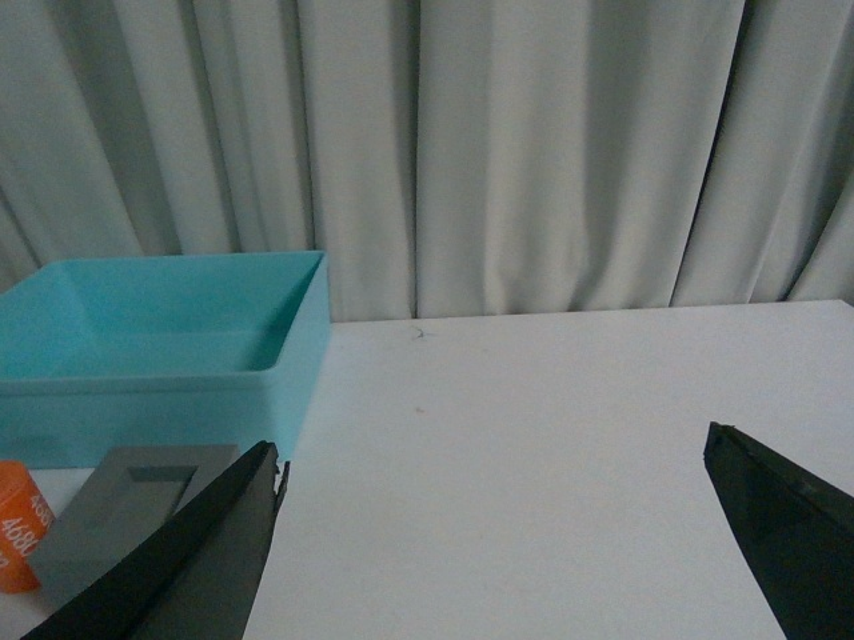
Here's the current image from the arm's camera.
Question: Left/right offset of the slotted cube at pixel <127, 512> with respect to the end effector?
[A] right 8 inches
[B] left 8 inches
Answer: B

Question: What is the distance between the camera and the slotted cube at pixel <127, 512>?
[A] 23 inches
[B] 13 inches
Answer: B

